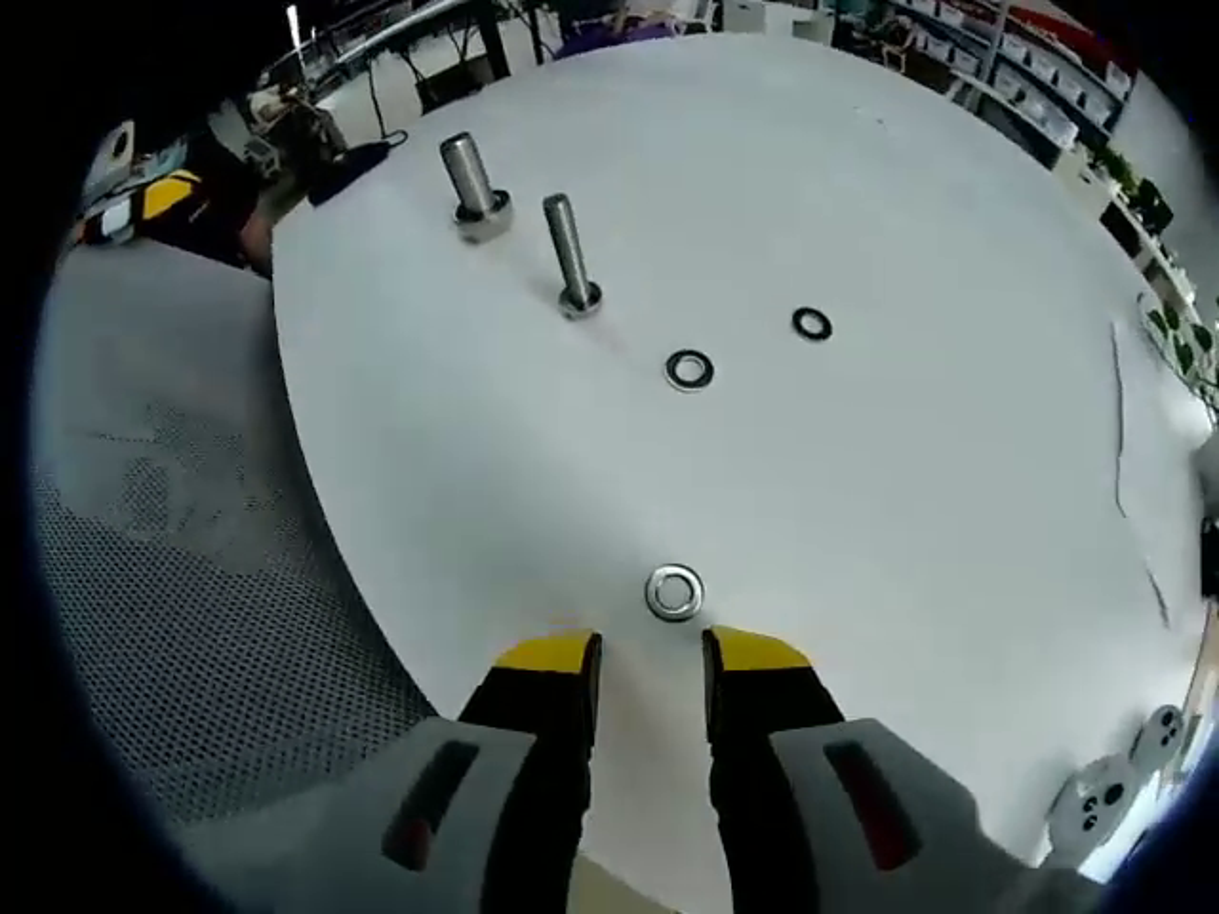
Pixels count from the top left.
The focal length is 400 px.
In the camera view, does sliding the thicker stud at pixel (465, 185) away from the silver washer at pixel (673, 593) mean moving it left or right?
Left

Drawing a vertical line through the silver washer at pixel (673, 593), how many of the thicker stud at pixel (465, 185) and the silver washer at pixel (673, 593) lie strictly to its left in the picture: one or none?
One

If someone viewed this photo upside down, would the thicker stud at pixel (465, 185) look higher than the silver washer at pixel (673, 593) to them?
No

